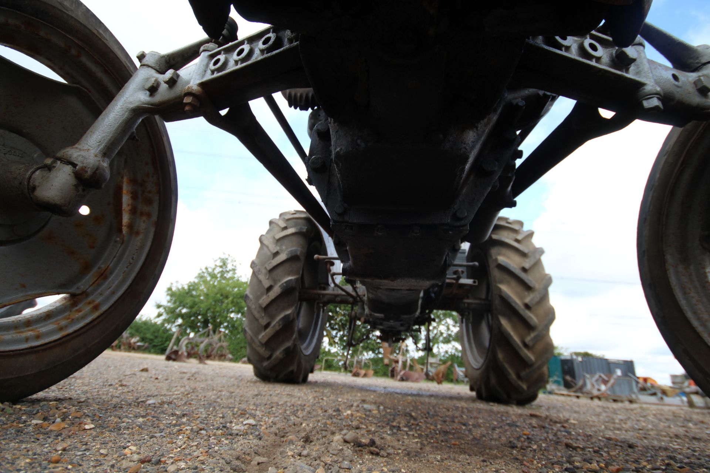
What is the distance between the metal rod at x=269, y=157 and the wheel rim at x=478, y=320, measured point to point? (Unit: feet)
The metal rod at x=269, y=157 and the wheel rim at x=478, y=320 sit about 6.6 feet from each other.
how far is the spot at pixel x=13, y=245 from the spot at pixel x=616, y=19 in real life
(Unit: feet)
The segment joining the spot at pixel x=616, y=19 and the spot at pixel x=13, y=245 has a length of 5.2 feet.
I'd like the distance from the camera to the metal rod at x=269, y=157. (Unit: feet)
The distance from the camera to the metal rod at x=269, y=157 is 4.6 feet.
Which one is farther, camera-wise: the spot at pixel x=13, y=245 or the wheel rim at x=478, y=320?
Between the spot at pixel x=13, y=245 and the wheel rim at x=478, y=320, the object deeper in the scene is the wheel rim at x=478, y=320.
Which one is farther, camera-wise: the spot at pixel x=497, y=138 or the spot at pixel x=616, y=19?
Of the spot at pixel x=497, y=138 and the spot at pixel x=616, y=19, the one farther from the camera is the spot at pixel x=497, y=138.
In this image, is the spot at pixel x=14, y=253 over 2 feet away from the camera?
yes
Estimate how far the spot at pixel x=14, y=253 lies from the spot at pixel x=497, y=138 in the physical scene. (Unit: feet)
The 3D distance between the spot at pixel x=497, y=138 and the spot at pixel x=14, y=253 comes to 4.5 feet.
